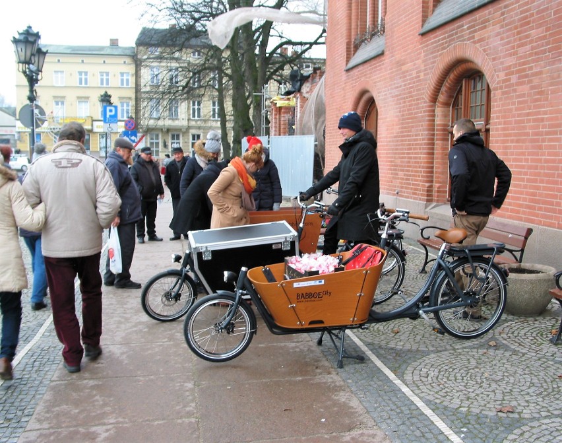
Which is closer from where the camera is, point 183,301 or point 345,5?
point 183,301

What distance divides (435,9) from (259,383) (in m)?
8.31

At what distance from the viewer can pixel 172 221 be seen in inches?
292

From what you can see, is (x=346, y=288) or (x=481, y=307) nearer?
(x=346, y=288)

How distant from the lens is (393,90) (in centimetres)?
1187

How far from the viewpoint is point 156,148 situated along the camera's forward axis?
74.4 meters

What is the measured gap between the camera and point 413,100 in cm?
1098

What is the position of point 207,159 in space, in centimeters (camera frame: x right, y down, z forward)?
(-113, -95, 934)

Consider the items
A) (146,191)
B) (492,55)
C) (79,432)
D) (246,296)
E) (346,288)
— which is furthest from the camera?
(146,191)

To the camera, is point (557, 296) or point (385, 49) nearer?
point (557, 296)

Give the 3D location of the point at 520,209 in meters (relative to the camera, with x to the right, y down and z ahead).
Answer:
(3.08, -0.15, 7.82)

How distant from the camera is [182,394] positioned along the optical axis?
4.31 m

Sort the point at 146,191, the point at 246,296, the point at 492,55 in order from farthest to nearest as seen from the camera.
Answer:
the point at 146,191 > the point at 492,55 > the point at 246,296

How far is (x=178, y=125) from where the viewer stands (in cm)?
7238

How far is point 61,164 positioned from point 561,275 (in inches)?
186

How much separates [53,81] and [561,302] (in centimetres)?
8148

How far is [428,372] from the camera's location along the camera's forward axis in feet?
15.2

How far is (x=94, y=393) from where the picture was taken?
4332 mm

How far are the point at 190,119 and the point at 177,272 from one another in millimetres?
68313

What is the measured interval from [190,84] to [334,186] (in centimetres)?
1895

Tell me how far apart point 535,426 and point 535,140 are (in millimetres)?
4700

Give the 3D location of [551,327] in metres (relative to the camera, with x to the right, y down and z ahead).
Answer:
(2.52, 0.99, 5.65)

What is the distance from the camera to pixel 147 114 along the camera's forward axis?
31.8 metres
